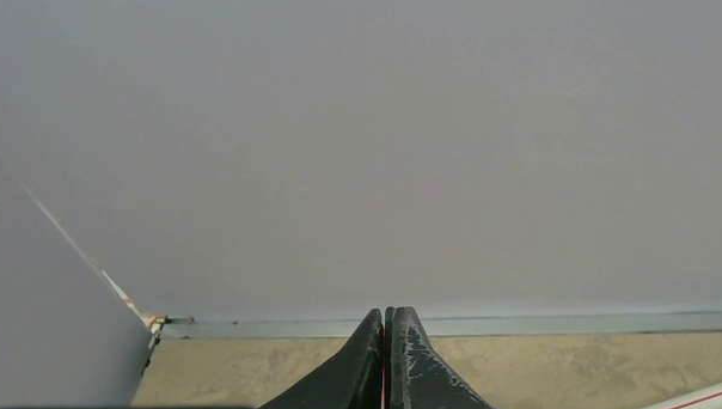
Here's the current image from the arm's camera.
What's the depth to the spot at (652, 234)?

17.8 inches

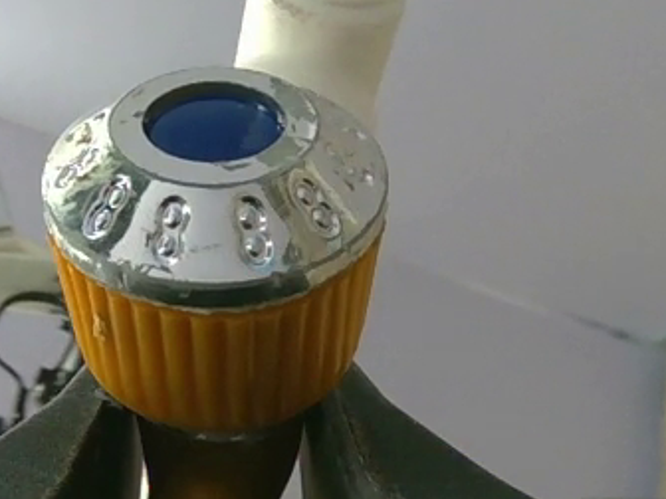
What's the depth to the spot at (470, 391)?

33.9 inches

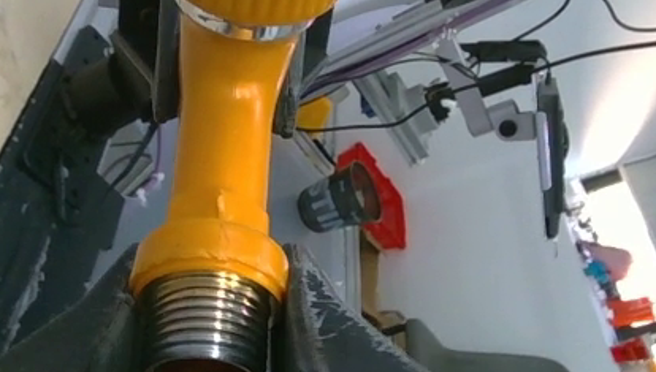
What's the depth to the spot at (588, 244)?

120.9 inches

